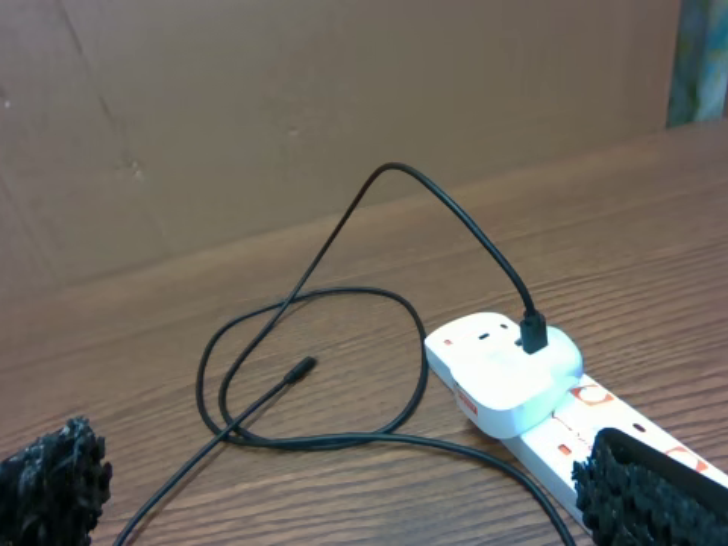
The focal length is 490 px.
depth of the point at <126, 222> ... 600 mm
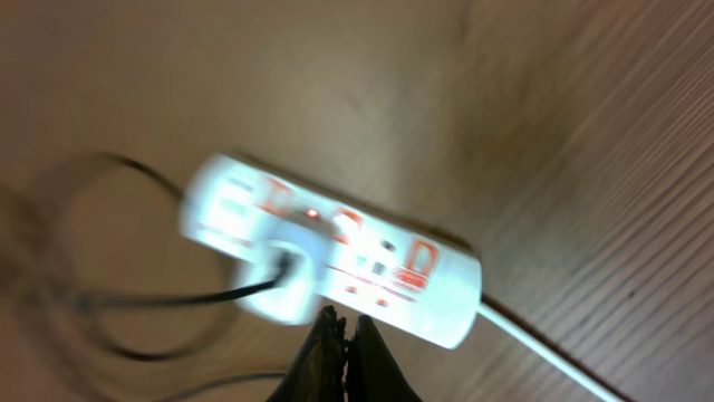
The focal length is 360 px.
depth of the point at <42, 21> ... 294 mm
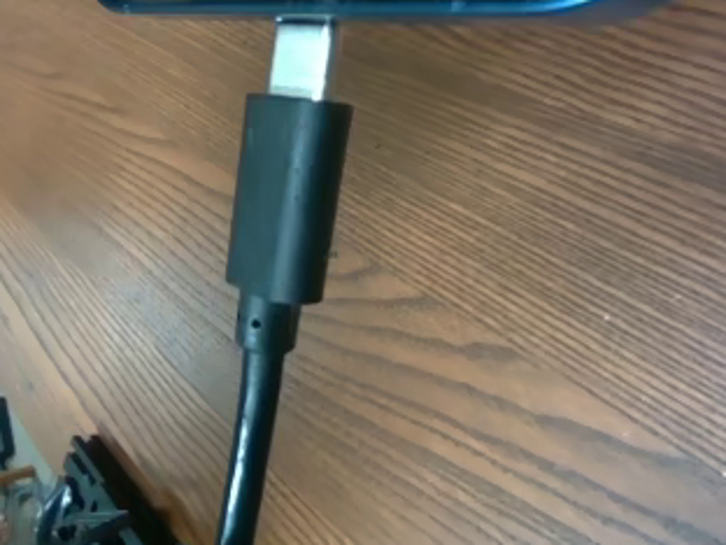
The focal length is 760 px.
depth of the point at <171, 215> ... 472 mm
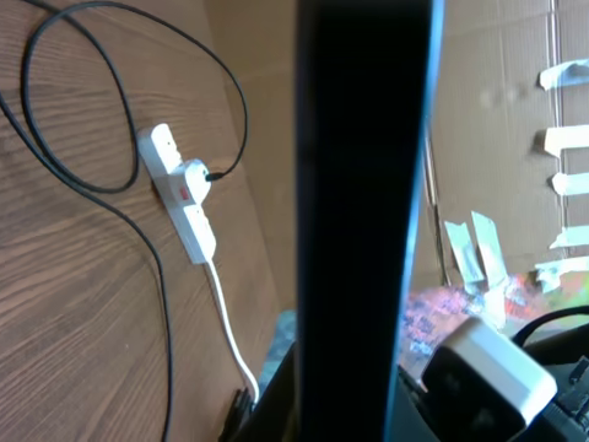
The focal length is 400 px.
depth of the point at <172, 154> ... 540 mm
